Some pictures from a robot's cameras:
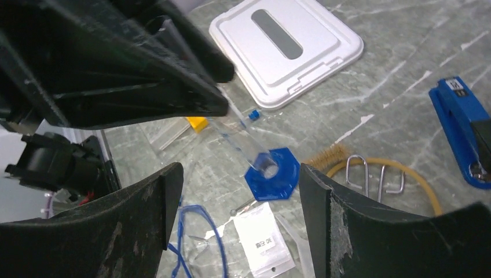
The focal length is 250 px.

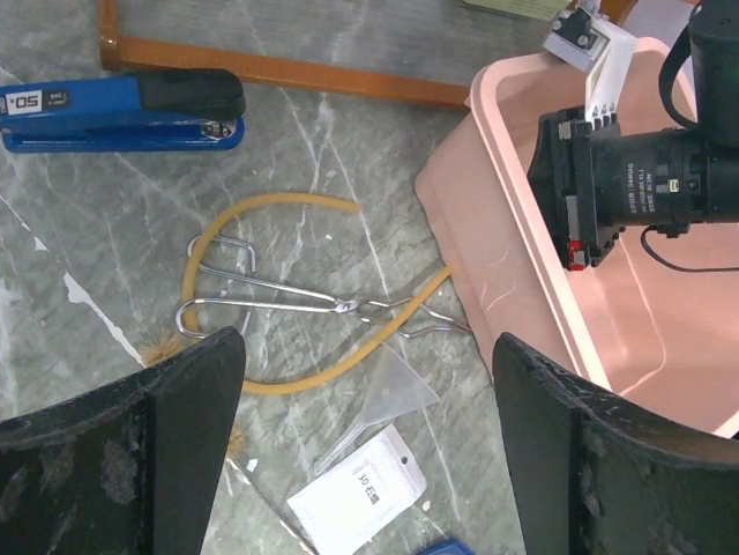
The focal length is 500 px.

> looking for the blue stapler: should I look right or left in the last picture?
left
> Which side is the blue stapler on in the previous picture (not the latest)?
right
